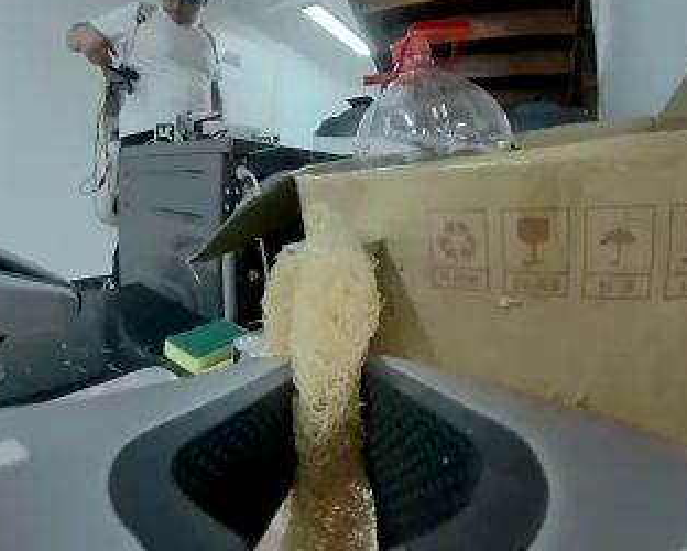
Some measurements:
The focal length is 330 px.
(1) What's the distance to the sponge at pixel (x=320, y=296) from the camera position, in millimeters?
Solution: 100 millimeters
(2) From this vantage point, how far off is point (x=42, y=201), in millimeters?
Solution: 1493 millimeters
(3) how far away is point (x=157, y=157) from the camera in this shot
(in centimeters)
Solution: 71.5 centimeters
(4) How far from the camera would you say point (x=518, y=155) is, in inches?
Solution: 8.4 inches
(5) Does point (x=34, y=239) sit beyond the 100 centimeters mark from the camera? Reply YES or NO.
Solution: YES
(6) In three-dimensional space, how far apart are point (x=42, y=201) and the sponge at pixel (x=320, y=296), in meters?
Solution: 2.249 meters
